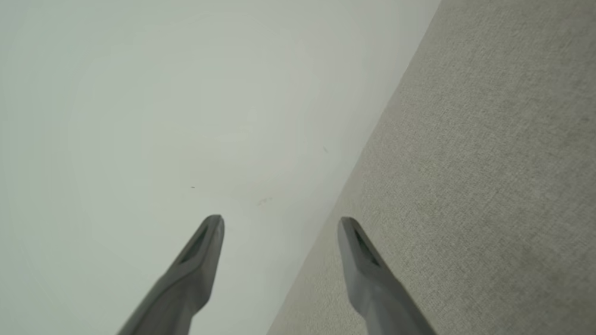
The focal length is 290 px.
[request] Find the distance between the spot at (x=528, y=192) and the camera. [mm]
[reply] approximately 156mm
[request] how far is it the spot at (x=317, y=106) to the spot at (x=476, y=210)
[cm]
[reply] approximately 44.6cm
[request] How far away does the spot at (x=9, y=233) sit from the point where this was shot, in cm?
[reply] approximately 67.6cm
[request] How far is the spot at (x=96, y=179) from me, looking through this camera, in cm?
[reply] approximately 64.2cm
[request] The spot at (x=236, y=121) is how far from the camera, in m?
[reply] approximately 0.606m
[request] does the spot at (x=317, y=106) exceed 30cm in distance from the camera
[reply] yes
